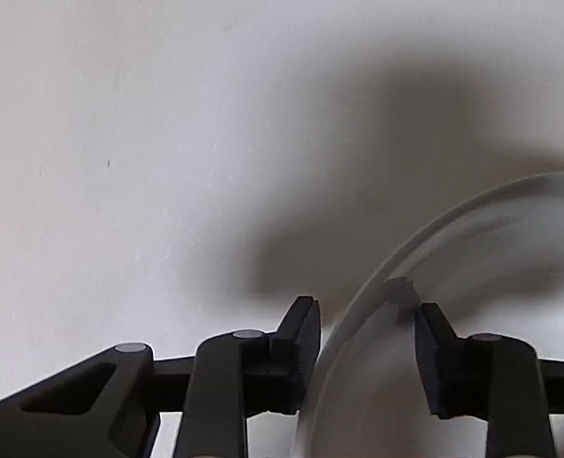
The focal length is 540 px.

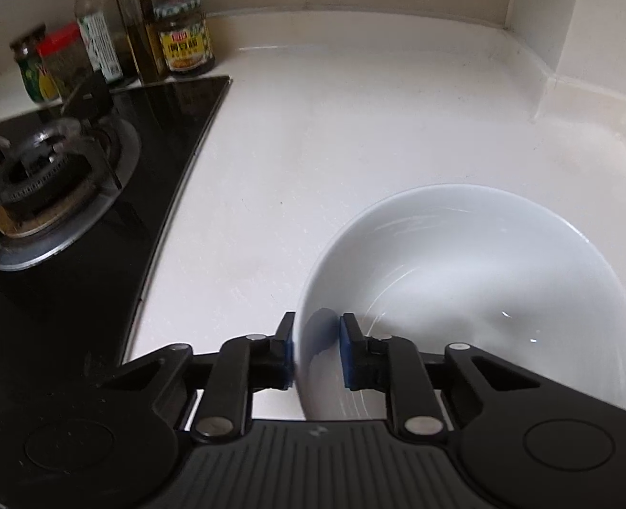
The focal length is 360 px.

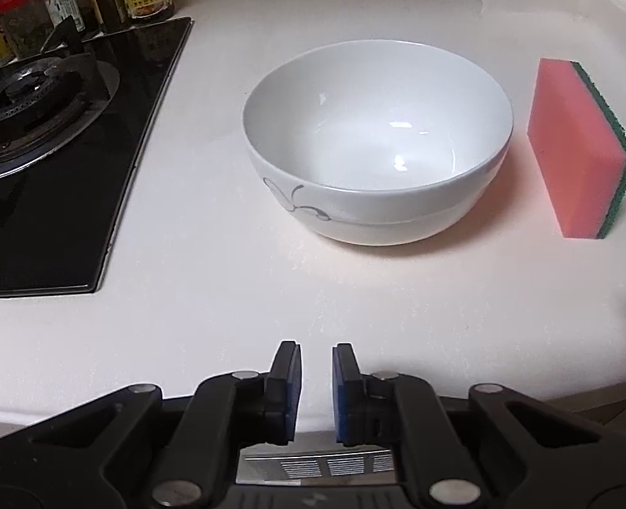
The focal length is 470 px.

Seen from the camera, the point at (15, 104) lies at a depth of 37.4 centimeters.
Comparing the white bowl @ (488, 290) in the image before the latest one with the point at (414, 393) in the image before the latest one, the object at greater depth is the white bowl @ (488, 290) in the image before the latest one.
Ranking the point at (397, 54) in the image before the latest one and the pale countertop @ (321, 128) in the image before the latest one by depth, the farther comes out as the point at (397, 54) in the image before the latest one.
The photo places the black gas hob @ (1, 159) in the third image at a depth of 37.5 centimeters.
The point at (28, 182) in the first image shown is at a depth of 20.4 centimeters.
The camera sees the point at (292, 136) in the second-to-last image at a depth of 30.8 centimeters.
